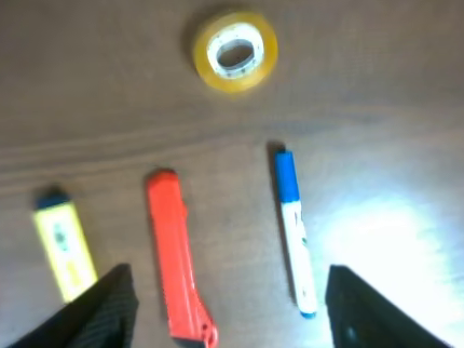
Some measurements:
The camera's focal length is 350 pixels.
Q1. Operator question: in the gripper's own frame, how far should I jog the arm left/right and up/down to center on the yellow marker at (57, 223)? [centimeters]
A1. 12.8 cm to the left, 8.0 cm down.

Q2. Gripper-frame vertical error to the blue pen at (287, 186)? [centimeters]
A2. 6.2 cm down.

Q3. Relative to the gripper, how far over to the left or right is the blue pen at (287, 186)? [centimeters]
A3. 4.0 cm to the right.

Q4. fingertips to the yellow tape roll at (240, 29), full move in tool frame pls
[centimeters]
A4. 0.3 cm to the right, 4.8 cm up, 17.6 cm forward.

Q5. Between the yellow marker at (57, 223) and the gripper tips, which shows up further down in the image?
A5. The gripper tips.

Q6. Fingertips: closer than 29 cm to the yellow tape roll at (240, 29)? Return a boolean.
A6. True

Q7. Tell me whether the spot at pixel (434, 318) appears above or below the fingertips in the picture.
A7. Below.

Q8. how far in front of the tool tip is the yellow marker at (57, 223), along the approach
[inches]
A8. 5.3 in.

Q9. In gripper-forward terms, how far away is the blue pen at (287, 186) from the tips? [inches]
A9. 6.2 in.

